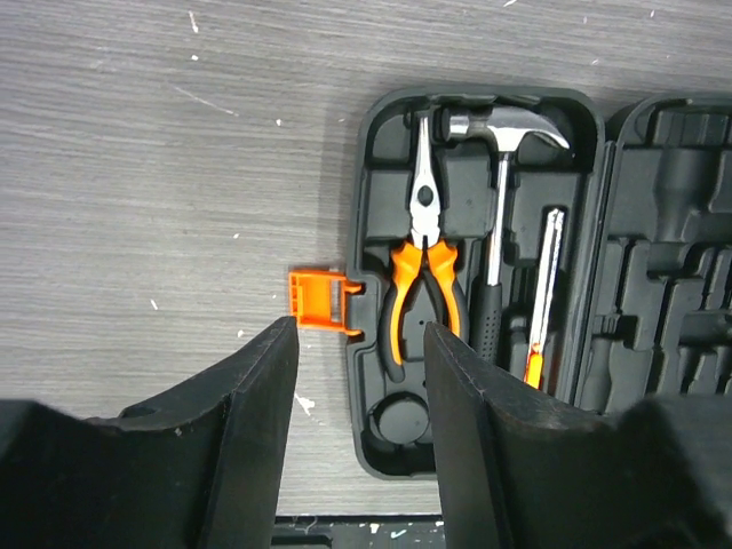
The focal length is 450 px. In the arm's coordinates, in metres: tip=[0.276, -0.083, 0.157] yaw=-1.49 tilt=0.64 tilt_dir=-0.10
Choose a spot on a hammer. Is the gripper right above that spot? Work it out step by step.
Hammer: pixel (504, 126)
Where the gripper would land: (331, 247)
Gap right in the picture: about 0.096 m
Gap up in the picture: about 0.073 m
Picture right, in the arm's axes = (cos(yaw), sin(yaw)) = (cos(-1.49), sin(-1.49)) = (0.081, -0.997)
Picture up, in the arm's axes = (-sin(yaw), cos(yaw)) = (0.997, 0.081)
Move = gap right * picture right + gap up * picture up = 0.096 * (0.081, -0.997) + 0.073 * (0.997, 0.081) = (0.081, -0.090) m
Target = tip + move = (0.276, -0.083) + (0.081, -0.090) = (0.357, -0.173) m
Length of the move = sqrt(0.081^2 + (-0.090)^2) = 0.121 m
Lined up (within 0.02 m)? 0.121 >= 0.02, so no
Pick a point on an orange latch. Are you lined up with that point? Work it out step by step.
Orange latch: pixel (311, 291)
Where the gripper would land: (331, 247)
Gap right in the picture: about -0.013 m
Gap up in the picture: about -0.028 m
Picture right, in the arm's axes = (cos(yaw), sin(yaw)) = (cos(-1.49), sin(-1.49)) = (0.081, -0.997)
Picture up, in the arm's axes = (-sin(yaw), cos(yaw)) = (0.997, 0.081)
Move = gap right * picture right + gap up * picture up = -0.013 * (0.081, -0.997) + (-0.028) * (0.997, 0.081) = (-0.029, 0.011) m
Target = tip + move = (0.276, -0.083) + (-0.029, 0.011) = (0.247, -0.072) m
Length of the move = sqrt((-0.029)^2 + 0.011^2) = 0.031 m
Lined up (within 0.02 m)? 0.031 >= 0.02, so no
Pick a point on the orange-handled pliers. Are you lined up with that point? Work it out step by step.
Orange-handled pliers: pixel (426, 208)
Where the gripper would land: (331, 247)
Gap right in the picture: about 0.053 m
Gap up in the picture: about 0.027 m
Picture right, in the arm's axes = (cos(yaw), sin(yaw)) = (cos(-1.49), sin(-1.49)) = (0.081, -0.997)
Picture up, in the arm's axes = (-sin(yaw), cos(yaw)) = (0.997, 0.081)
Move = gap right * picture right + gap up * picture up = 0.053 * (0.081, -0.997) + 0.027 * (0.997, 0.081) = (0.031, -0.051) m
Target = tip + move = (0.276, -0.083) + (0.031, -0.051) = (0.307, -0.134) m
Length of the move = sqrt(0.031^2 + (-0.051)^2) = 0.060 m
Lined up (within 0.02 m)? 0.060 >= 0.02, so no
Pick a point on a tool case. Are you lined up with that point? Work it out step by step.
Tool case: pixel (638, 185)
Where the gripper would land: (331, 247)
Gap right in the picture: about 0.185 m
Gap up in the picture: about 0.041 m
Picture right, in the arm's axes = (cos(yaw), sin(yaw)) = (cos(-1.49), sin(-1.49)) = (0.081, -0.997)
Picture up, in the arm's axes = (-sin(yaw), cos(yaw)) = (0.997, 0.081)
Move = gap right * picture right + gap up * picture up = 0.185 * (0.081, -0.997) + 0.041 * (0.997, 0.081) = (0.056, -0.181) m
Target = tip + move = (0.276, -0.083) + (0.056, -0.181) = (0.332, -0.264) m
Length of the move = sqrt(0.056^2 + (-0.181)^2) = 0.189 m
Lined up (within 0.02 m)? 0.189 >= 0.02, so no
